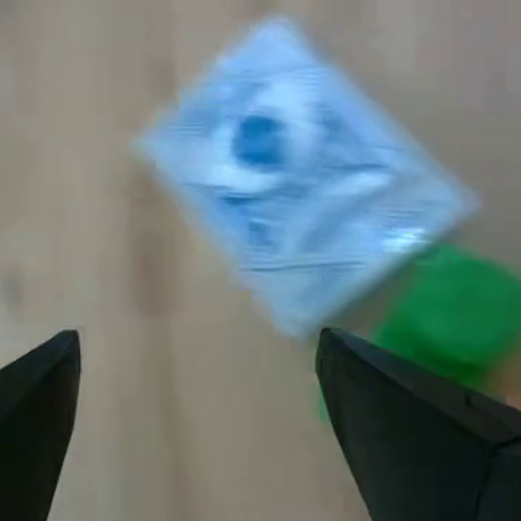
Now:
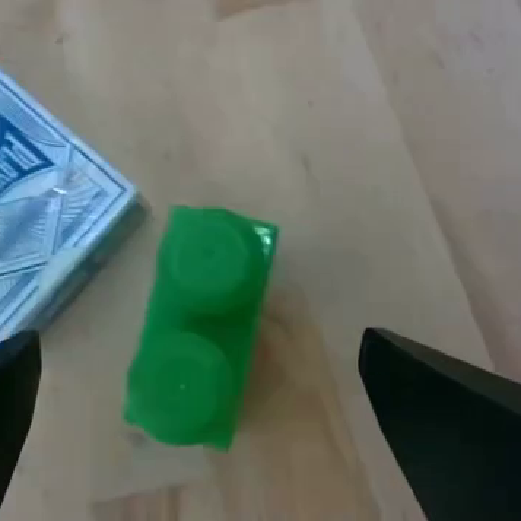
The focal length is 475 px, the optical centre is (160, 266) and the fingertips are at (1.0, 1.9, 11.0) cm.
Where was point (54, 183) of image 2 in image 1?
[386, 185]
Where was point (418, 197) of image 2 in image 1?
out of view
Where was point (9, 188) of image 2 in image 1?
[333, 184]
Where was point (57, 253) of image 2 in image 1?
[379, 254]
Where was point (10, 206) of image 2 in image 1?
[332, 201]
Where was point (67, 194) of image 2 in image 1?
[397, 198]
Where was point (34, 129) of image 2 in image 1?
[367, 128]
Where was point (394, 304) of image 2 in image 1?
out of view
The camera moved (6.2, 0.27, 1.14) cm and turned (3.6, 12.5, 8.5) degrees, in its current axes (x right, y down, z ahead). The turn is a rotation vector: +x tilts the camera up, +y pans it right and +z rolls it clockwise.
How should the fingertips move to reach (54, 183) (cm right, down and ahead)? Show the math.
In image 1: (386, 185)
Lens distortion: small
Corrected for the turn = (386, 185) rotated by (-3.6, -12.5, -8.5) degrees = (257, 198)
Disparity in x = 257 - 54 = 203 px
Pixels from centre = 257 - 160 = 97 px
Depth = (focal length * move right - pixels from centre * move ahead) / disparity = (475 * 6.2 - 97 * 1.14) / 203 = (2945 - 110.58) / 203 = 2834.42 / 203 = 14.0 cm
Right of the camera = (x - centre x) * depth / focal length = (54 - 160) * 14.0 / 475 = -3.1 cm
Down from the camera = (y - centre y) * depth / focal length = (183 - 266) * 14.0 / 475 = -2.4 cm
Offset = (right, down, depth) - fingertips = (-3.1, -2.4, 14.0) - (1.0, 1.9, 11.0) = (-4.1, -4.3, 3.0) cm
Between the fingers? no
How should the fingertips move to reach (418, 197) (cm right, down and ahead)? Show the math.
In image 1: out of view, so can't triangulate
Depth by eye: about 14.3 cm
Right of the camera = (x - centre x) * depth / focal length = (418 - 160) * 14.3 / 475 = 7.8 cm
Down from the camera = (y - centre y) * depth / focal length = (197 - 266) * 14.3 / 475 = -2.1 cm
Offset = (right, down, depth) - fingertips = (7.8, -2.1, 14.3) - (1.0, 1.9, 11.0) = (6.8, -4.0, 3.3) cm
Between the fingers? no
